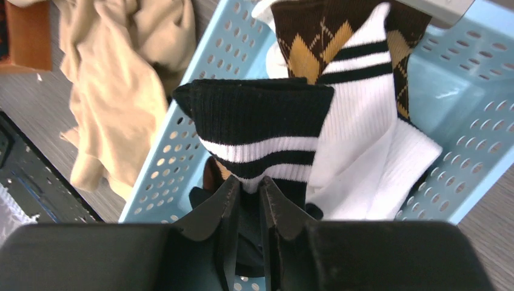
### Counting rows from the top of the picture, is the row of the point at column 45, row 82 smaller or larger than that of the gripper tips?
smaller

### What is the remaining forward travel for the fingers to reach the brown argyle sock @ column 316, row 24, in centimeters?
12.3

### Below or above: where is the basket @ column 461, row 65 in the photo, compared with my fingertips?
above

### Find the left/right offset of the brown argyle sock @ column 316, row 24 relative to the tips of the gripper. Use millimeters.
right by 52

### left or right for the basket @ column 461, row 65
right

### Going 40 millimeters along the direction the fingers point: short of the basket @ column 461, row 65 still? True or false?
true

